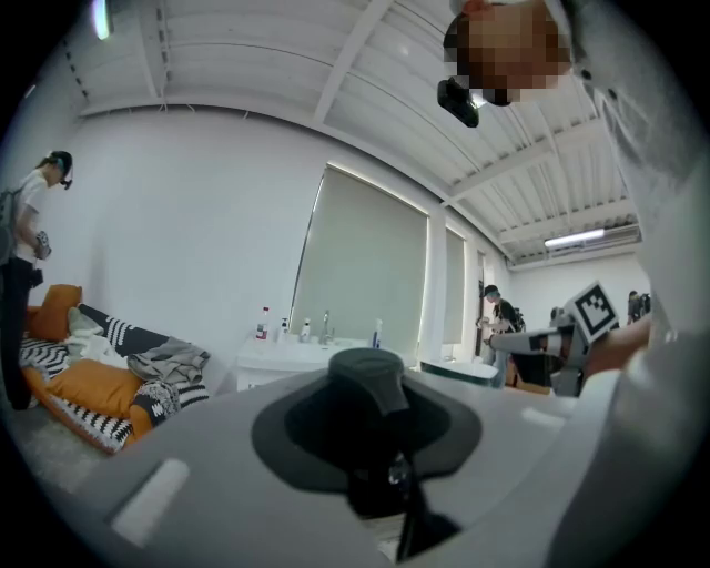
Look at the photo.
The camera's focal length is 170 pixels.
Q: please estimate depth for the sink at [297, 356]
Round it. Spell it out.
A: seventy-seven centimetres
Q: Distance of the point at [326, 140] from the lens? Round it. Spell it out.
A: one hundred forty-four centimetres
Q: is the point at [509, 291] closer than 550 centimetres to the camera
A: yep
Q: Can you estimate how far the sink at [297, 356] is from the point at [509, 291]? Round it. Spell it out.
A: four hundred seventy-nine centimetres
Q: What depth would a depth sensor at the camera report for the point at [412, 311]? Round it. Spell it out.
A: one hundred ninety-three centimetres
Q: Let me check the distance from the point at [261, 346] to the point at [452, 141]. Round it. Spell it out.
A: two hundred fifty-three centimetres
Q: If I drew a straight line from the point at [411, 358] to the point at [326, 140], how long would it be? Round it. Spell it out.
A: two hundred seventeen centimetres
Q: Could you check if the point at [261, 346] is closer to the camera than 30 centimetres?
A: nope
